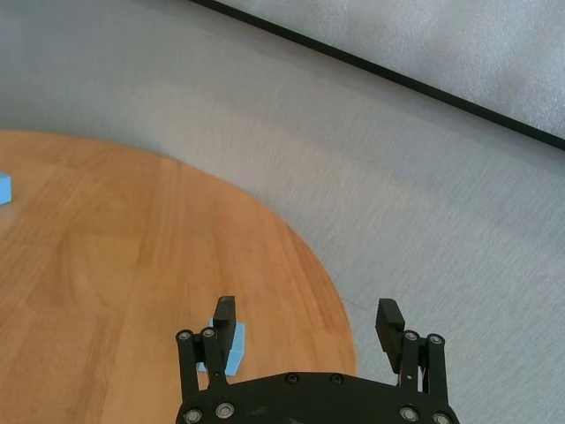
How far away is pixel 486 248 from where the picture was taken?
51.2cm

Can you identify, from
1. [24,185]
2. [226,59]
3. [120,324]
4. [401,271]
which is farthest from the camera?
[401,271]

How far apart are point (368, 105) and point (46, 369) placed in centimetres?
45.4

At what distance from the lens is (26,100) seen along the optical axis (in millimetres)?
633

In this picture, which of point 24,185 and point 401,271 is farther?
point 401,271

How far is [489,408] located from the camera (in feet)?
2.021

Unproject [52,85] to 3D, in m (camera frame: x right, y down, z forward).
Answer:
(-0.405, -0.227, 0.607)

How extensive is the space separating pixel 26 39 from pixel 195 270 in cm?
53.6

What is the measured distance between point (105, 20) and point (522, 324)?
80.6 centimetres

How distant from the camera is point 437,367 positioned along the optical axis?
0.407 ft

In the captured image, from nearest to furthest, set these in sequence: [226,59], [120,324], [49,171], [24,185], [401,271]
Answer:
1. [120,324]
2. [24,185]
3. [49,171]
4. [226,59]
5. [401,271]

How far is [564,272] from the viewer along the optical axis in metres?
0.495

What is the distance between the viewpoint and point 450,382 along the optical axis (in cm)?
61.8

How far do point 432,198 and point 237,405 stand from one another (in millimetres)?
472

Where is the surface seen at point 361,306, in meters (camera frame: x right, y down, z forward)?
(0.138, 0.161, 0.608)

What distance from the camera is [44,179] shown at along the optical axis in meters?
0.423

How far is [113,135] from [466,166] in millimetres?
574

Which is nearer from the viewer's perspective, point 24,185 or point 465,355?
point 24,185

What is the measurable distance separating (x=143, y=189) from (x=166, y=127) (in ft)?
0.484

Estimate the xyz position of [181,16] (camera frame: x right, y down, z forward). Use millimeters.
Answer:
(-147, -288, 503)

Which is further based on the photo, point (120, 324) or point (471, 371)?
point (471, 371)

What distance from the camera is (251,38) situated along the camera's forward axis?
0.489 metres

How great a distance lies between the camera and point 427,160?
1.602ft
